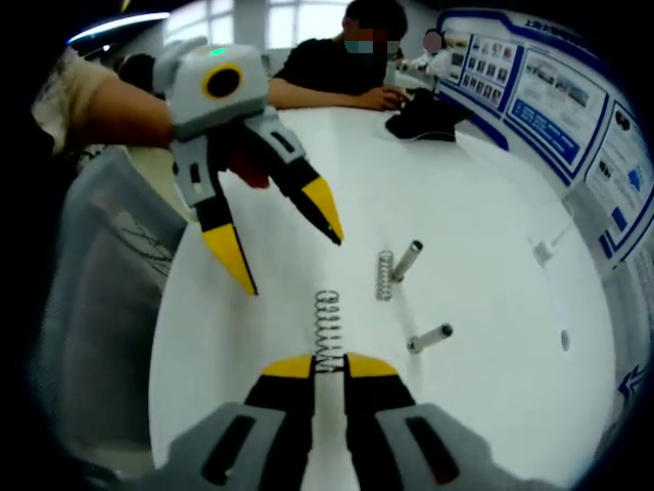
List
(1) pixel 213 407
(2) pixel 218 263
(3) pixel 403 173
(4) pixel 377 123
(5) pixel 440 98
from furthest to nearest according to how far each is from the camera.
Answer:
(5) pixel 440 98
(4) pixel 377 123
(3) pixel 403 173
(2) pixel 218 263
(1) pixel 213 407

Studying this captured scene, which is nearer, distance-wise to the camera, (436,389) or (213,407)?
(213,407)

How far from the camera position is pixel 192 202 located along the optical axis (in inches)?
4.56

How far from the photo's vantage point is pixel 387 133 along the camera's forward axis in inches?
17.28

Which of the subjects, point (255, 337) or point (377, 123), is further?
point (377, 123)

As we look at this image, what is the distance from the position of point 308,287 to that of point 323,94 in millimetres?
557

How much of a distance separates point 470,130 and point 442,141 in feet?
9.393

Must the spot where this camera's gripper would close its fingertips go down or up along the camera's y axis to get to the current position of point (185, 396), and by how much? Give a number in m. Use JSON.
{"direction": "down", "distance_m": 0.070}

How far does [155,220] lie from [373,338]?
28.5 cm

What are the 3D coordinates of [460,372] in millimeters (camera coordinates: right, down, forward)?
(131, 122, 163)

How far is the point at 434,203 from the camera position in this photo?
0.993ft

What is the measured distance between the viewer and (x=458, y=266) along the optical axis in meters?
0.237

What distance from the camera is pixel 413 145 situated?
1.371 feet

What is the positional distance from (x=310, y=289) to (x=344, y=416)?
0.124 meters

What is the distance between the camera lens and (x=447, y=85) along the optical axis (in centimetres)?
245.6

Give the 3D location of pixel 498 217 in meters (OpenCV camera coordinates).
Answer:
(0.315, -0.067, 0.309)

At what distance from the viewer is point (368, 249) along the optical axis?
24.1 centimetres

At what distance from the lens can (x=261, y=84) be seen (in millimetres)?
114

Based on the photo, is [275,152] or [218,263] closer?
[275,152]

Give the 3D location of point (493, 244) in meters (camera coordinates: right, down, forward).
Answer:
(0.254, -0.012, 0.266)

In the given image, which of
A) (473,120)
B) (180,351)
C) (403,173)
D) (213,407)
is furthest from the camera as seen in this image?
(473,120)

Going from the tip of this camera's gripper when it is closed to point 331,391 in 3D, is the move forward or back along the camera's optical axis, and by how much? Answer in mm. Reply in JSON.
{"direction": "forward", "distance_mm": 29}

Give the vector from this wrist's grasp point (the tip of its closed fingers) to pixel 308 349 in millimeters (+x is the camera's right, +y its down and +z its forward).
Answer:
(-24, 23, 49)

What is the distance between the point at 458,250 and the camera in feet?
0.829

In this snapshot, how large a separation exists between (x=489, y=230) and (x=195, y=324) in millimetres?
427

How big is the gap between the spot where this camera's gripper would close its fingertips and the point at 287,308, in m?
0.082

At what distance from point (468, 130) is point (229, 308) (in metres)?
3.507
